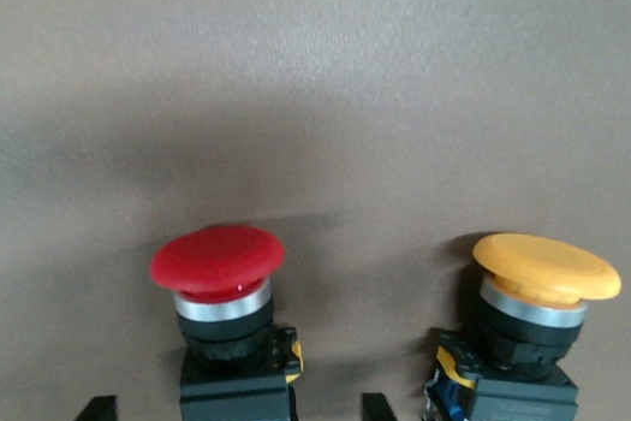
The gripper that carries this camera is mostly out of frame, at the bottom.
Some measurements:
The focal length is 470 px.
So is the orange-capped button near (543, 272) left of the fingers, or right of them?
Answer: Easy: right.
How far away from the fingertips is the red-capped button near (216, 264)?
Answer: The red-capped button near (216, 264) is 6.4 cm away.
